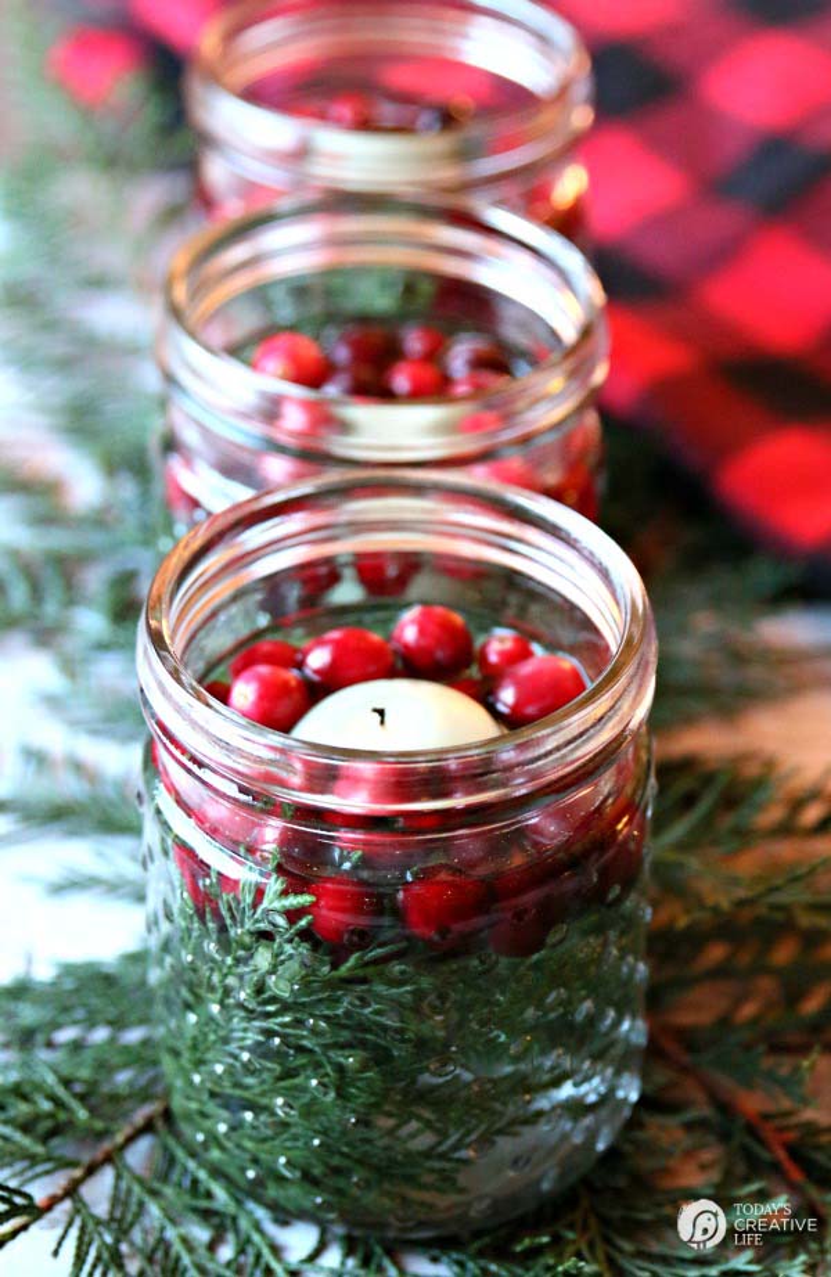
The cranberry at (536,689) — how long is it?
~0.6 in

Before I do anything, I need to know how wide the clear glass jar at (499,815) is.
~3.2 in

I'm curious how long the jar mouth at (417,515) is.
~3.4 in

For a two-finger grasp, how wide is the berry submerged in water at (270,695)?
~0.5 in

